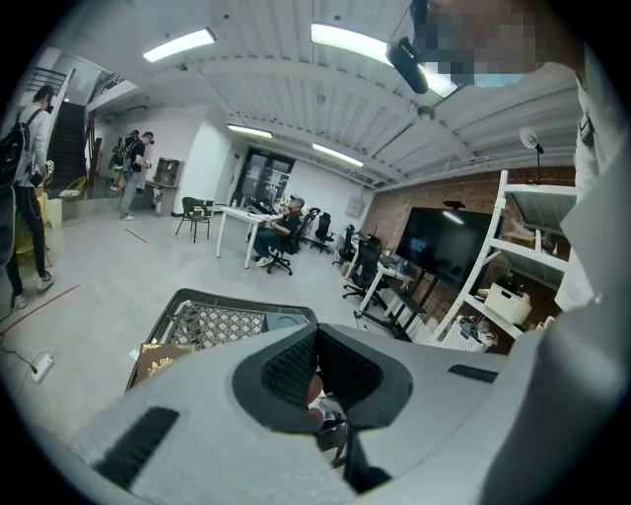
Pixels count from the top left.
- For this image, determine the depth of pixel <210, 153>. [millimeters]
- 3058 mm
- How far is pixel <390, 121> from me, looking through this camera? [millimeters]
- 1759 mm
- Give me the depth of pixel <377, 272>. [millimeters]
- 2105 mm
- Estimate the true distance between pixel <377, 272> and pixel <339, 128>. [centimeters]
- 290 cm
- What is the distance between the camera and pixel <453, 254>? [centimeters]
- 113 cm
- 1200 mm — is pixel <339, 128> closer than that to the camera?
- no
